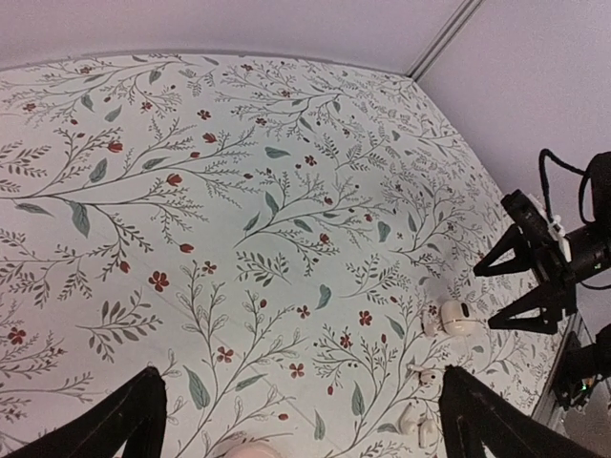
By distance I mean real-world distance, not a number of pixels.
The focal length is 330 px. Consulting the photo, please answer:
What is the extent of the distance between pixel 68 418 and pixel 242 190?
262 mm

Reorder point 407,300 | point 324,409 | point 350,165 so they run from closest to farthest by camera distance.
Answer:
1. point 324,409
2. point 407,300
3. point 350,165

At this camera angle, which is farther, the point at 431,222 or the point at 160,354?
the point at 431,222

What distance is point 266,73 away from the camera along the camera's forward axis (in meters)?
0.466

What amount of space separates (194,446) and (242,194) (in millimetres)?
236

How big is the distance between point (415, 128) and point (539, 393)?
20.80 inches

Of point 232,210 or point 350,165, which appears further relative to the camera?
point 350,165

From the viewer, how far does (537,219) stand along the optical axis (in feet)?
0.814

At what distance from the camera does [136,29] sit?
1.170ft

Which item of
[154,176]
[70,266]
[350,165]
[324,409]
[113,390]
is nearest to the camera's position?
[113,390]

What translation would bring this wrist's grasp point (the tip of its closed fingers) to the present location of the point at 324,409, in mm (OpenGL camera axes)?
(18, -105, -151)

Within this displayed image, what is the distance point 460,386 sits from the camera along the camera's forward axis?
8.0 centimetres

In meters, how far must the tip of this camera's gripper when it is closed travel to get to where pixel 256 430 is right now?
0.165

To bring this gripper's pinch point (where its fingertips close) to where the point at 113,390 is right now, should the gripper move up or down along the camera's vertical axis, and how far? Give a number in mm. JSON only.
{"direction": "down", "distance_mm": 67}

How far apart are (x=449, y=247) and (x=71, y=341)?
1.509 ft

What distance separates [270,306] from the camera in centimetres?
27.7

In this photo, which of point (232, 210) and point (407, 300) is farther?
point (407, 300)

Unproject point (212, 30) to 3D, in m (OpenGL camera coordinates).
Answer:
(-0.138, 0.298, -0.426)

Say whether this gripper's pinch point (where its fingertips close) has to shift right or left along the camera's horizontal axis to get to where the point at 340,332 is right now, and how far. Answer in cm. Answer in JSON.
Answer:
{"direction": "right", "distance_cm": 3.5}

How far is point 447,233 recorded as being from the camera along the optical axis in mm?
454

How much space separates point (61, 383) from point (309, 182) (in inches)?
12.59

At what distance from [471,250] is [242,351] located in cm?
38.5

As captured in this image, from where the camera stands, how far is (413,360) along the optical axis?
310 millimetres

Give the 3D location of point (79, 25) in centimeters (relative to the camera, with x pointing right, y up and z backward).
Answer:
(-29.1, 26.0, -30.1)

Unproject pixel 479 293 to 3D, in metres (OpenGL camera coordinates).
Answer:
(0.257, -0.100, -0.418)

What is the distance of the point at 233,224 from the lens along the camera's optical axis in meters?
0.303

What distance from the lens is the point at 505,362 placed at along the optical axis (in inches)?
14.62
